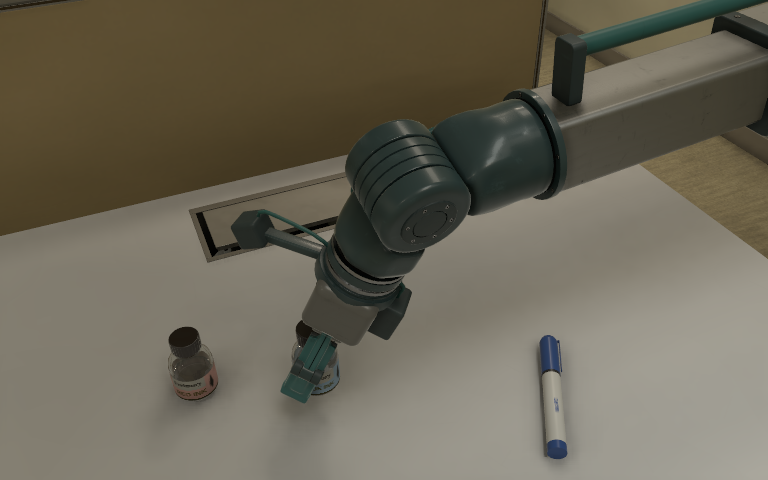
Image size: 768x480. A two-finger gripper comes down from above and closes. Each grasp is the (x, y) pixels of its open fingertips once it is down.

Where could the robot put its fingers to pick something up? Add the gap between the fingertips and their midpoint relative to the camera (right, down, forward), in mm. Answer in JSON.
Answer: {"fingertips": [[169, 380], [212, 343]], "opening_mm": 55, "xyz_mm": [-181, 114, 666]}

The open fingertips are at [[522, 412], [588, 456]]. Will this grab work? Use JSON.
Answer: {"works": true}

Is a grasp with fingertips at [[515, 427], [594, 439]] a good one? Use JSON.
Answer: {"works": false, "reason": "off_balance"}

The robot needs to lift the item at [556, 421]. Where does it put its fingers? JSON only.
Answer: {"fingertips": [[530, 394], [571, 398]]}

